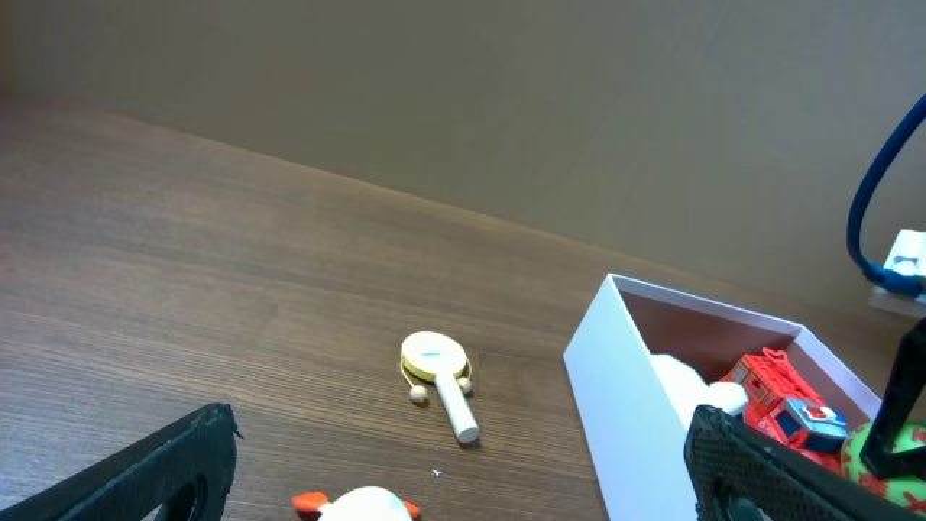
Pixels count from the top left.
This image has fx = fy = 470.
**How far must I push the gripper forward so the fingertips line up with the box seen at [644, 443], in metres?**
Moving straight along its axis, the tool tip reaches the level of the box seen at [644, 443] after 0.13 metres.

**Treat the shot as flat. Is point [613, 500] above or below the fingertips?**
In the shot, point [613, 500] is below the fingertips.

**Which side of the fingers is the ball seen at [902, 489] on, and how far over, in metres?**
The lateral offset of the ball seen at [902, 489] from the gripper fingertips is 0.24 metres right.

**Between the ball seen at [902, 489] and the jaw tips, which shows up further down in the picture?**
The ball seen at [902, 489] is further down in the picture.

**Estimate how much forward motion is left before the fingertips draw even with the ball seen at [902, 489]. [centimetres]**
The forward offset of the ball seen at [902, 489] from the gripper's fingertips along the gripper's pointing direction is 10 centimetres.

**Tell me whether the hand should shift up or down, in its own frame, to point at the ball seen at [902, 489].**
In the tool frame, the vertical direction toward the ball seen at [902, 489] is down.

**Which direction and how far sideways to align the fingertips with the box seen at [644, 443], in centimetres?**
Measured left/right from the fingertips, the box seen at [644, 443] sits 10 centimetres right.

